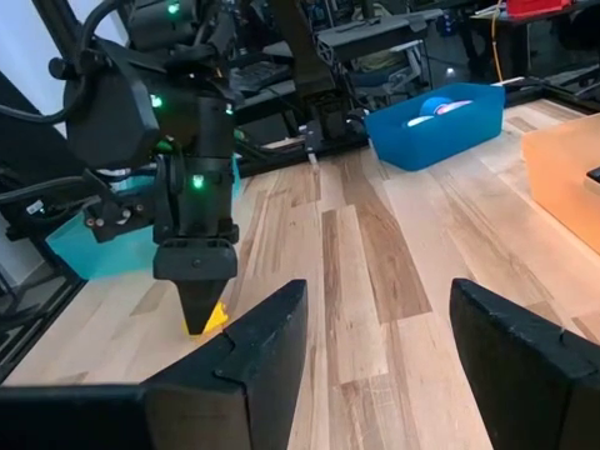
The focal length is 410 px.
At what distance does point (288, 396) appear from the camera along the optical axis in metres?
0.085

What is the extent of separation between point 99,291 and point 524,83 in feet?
2.496

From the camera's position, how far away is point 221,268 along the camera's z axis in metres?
0.305

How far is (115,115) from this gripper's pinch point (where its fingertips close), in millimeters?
229

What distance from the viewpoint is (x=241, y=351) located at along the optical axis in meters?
0.068

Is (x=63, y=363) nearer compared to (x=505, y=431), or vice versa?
(x=505, y=431)

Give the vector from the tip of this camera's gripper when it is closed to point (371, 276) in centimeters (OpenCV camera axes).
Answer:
(4.5, 3.0, 27.1)

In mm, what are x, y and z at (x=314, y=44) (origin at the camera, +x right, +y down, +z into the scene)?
(23, -270, 604)

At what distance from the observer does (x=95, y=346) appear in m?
0.419

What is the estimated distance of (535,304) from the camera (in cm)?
28.2

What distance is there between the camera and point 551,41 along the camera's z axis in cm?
269.0

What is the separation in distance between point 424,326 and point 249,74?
45.12 inches

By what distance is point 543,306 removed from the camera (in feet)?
0.910

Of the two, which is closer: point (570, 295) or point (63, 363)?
point (570, 295)

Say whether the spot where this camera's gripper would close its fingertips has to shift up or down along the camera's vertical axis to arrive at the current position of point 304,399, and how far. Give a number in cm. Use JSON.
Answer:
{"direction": "down", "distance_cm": 10.2}

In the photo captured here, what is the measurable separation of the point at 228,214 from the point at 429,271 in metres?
0.183

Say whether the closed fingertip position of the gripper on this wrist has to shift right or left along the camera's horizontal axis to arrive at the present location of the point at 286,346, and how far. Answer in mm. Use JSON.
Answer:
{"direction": "left", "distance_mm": 26}

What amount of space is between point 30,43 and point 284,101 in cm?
294.7

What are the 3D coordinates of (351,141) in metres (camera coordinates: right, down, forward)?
(0.093, -0.146, 0.708)

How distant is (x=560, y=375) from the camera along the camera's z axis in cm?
5.7

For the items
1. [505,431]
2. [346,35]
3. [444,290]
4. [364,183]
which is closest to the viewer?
[505,431]

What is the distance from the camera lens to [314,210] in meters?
0.542

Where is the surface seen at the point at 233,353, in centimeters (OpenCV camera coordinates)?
(-1.1, 2.1, 6.8)

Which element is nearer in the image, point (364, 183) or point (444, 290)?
point (444, 290)

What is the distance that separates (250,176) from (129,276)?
0.293 meters

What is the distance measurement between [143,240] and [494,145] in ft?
1.606

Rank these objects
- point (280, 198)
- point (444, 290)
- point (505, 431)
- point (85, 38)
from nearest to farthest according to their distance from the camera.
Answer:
point (505, 431) → point (85, 38) → point (444, 290) → point (280, 198)
